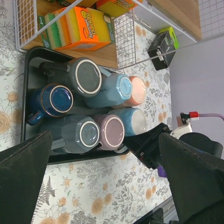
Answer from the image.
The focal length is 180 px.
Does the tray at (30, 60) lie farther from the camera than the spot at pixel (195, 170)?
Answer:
yep
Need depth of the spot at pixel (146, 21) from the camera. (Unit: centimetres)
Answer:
73.2 cm or so.
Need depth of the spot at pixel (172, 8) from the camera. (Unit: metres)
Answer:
Its depth is about 0.297 m.
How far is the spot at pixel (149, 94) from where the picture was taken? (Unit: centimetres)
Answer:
72.4 cm from the camera.
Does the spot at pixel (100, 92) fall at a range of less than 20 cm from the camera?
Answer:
nope
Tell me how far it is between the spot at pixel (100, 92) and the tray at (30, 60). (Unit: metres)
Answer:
Just about 0.162 m.
